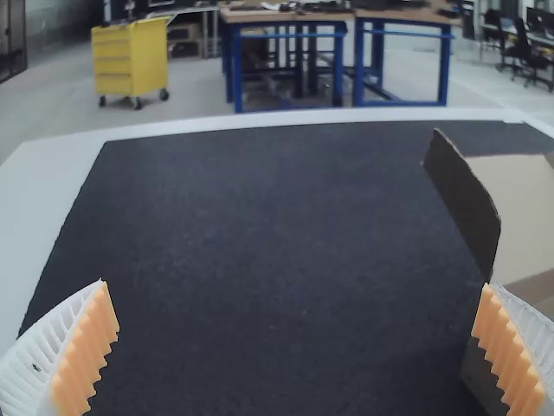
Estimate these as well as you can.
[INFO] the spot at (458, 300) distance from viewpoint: 44.9cm.
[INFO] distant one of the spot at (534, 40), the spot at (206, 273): The spot at (534, 40).
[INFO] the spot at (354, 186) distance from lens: 69.6cm.
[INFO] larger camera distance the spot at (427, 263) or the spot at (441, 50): The spot at (441, 50).
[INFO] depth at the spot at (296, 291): 46.7cm.
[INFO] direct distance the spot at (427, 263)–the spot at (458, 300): 7.1cm.
